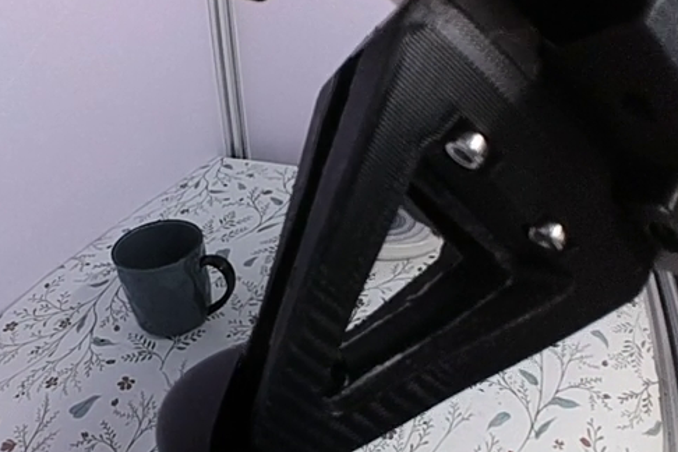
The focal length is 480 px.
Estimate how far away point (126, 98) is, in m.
0.614
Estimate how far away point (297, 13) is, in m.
0.676
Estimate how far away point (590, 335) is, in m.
0.419
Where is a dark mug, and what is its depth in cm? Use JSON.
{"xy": [168, 274], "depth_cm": 41.2}
